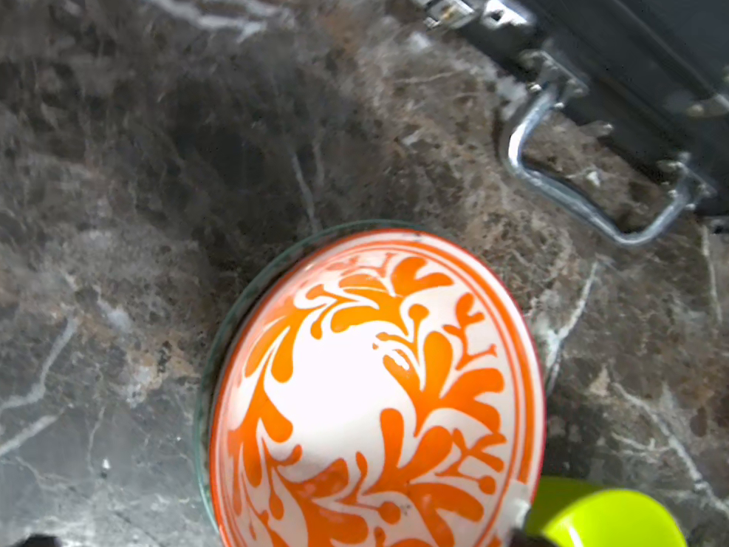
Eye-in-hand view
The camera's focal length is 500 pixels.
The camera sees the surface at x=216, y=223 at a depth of 0.188 m.
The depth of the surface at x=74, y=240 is 0.164 m.
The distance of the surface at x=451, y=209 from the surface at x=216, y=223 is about 0.110 m.
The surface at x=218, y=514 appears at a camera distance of 0.121 m.
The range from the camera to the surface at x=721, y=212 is 0.297 m.
